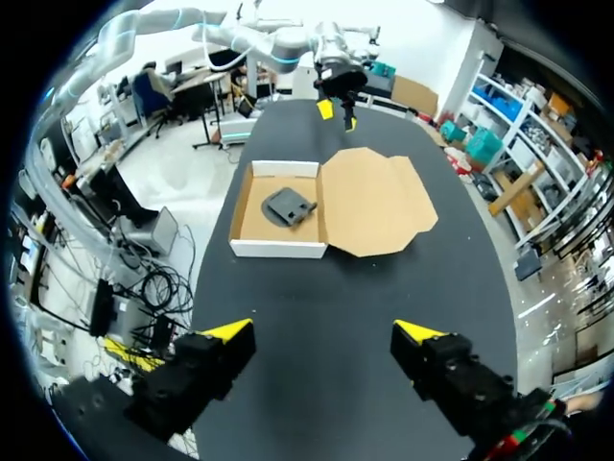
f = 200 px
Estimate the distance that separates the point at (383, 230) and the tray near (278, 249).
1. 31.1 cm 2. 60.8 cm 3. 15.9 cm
3
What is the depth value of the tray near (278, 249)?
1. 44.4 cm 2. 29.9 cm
2
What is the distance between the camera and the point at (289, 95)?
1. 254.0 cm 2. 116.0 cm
1
